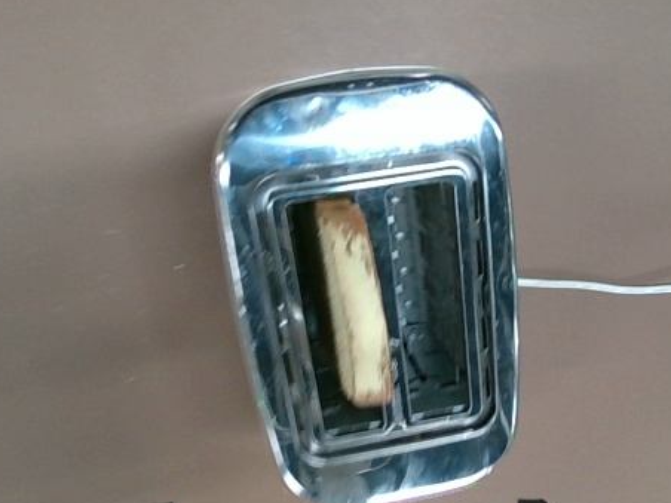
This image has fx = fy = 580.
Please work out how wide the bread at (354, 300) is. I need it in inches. 1.1 inches
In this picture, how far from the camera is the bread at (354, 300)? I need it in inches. 11.5 inches
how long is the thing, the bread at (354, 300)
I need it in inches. 4.4 inches
